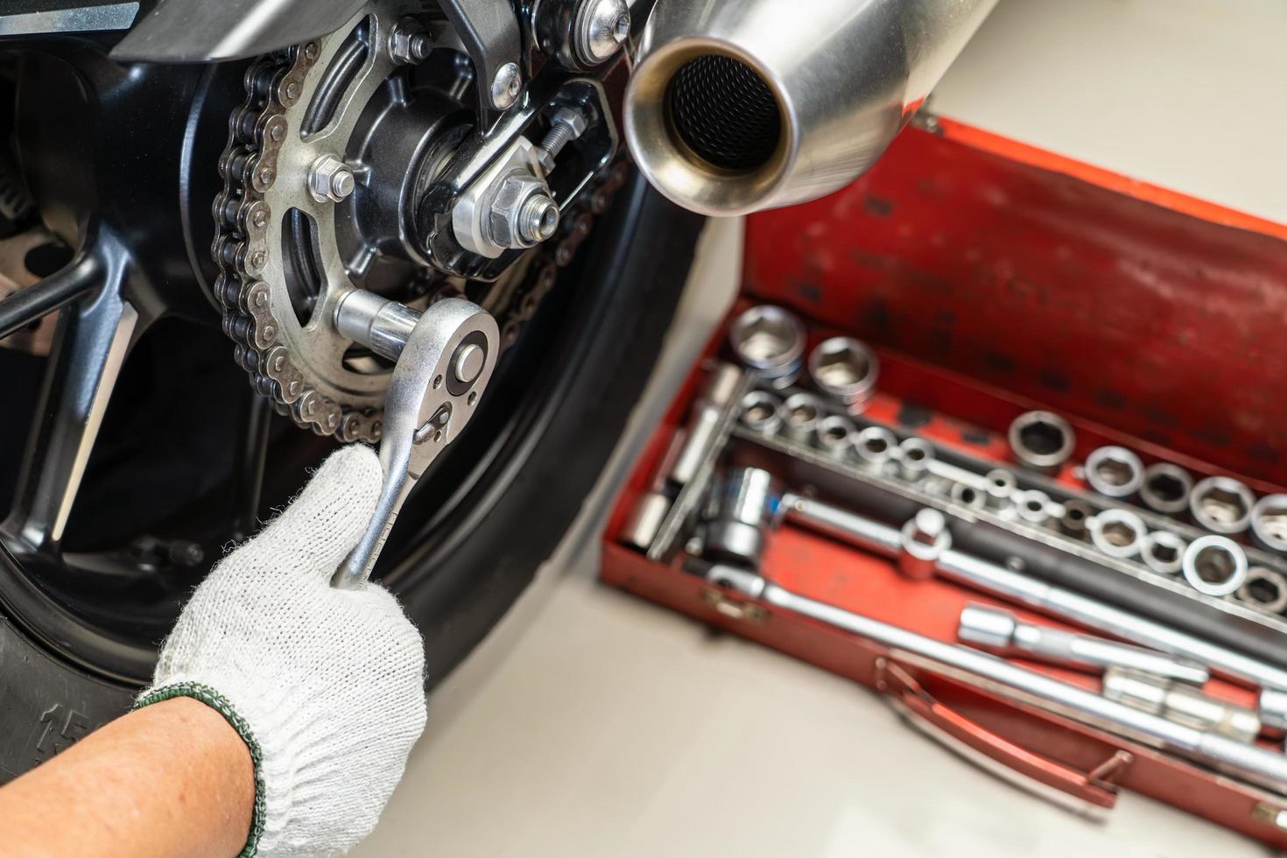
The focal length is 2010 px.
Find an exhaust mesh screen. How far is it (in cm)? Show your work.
Pixel: (725, 112)
Edges: (684, 65), (766, 162)
Span in the image = sqrt((766 - 684)^2 + (162 - 65)^2) = 127 px
Actual span ≈ 5.3 cm
Depth = focal length * actual span / span in the image = 2010 * 5.3 / 127 = 83.9 cm
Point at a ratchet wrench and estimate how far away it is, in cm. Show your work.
Pixel: (416, 397)
Edges: (362, 586), (444, 300)
Span in the image = sqrt((444 - 362)^2 + (586 - 300)^2) = 298 px
Actual span ≈ 12.5 cm
Depth = focal length * actual span / span in the image = 2010 * 12.5 / 298 = 84.3 cm
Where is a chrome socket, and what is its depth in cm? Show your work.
Pixel: (739, 517)
Edges: (727, 559), (753, 468)
Span in the image = sqrt((753 - 727)^2 + (559 - 468)^2) = 95 px
Actual span ≈ 5.2 cm
Depth = focal length * actual span / span in the image = 2010 * 5.2 / 95 = 110.0 cm
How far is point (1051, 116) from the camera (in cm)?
106.9
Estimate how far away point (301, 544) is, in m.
0.819
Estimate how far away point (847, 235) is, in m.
1.136
